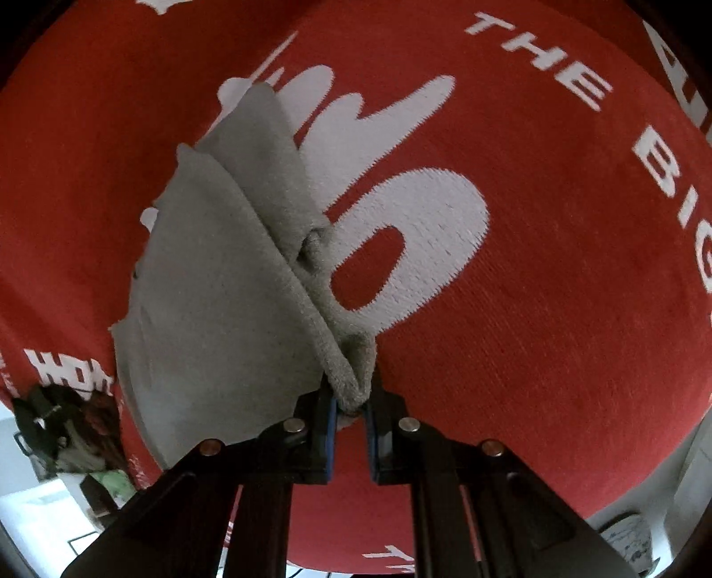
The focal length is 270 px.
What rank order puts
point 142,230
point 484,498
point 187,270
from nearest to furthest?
point 484,498 → point 187,270 → point 142,230

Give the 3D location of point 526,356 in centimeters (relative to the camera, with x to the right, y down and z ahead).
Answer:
(8.1, 2.5, 10.5)

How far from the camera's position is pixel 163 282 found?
0.25m

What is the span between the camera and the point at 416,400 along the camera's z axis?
0.13m

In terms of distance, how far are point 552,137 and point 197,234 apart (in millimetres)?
267

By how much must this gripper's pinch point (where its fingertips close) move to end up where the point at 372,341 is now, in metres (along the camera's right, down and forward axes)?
(0.010, -0.017, 0.008)

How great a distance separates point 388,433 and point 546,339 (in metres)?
0.08

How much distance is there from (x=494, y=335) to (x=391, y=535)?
166 millimetres

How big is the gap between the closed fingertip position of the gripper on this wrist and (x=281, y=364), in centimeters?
5.4

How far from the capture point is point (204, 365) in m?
0.21

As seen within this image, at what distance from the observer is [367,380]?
0.11m

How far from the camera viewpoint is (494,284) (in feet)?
0.37

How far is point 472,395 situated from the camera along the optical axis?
118 mm

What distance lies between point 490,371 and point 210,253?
208mm

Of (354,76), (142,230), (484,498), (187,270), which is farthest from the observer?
(142,230)

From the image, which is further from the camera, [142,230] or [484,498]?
[142,230]

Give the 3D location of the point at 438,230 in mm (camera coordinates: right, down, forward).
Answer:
(43, -35, 124)

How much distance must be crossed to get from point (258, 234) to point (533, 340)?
0.548 feet

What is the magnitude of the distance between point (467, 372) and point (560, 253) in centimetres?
7.2

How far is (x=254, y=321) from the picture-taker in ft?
0.56

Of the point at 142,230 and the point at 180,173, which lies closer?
the point at 180,173

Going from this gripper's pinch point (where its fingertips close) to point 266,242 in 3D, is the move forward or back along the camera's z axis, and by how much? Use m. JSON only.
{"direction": "forward", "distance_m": 0.033}

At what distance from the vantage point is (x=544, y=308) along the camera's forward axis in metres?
0.10

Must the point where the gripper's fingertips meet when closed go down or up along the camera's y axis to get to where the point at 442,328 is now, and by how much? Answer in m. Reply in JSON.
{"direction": "up", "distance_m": 0.024}

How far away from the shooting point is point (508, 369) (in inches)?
4.29

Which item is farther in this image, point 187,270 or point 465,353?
point 187,270

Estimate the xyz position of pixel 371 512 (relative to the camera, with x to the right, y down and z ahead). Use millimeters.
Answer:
(16, 147, 152)
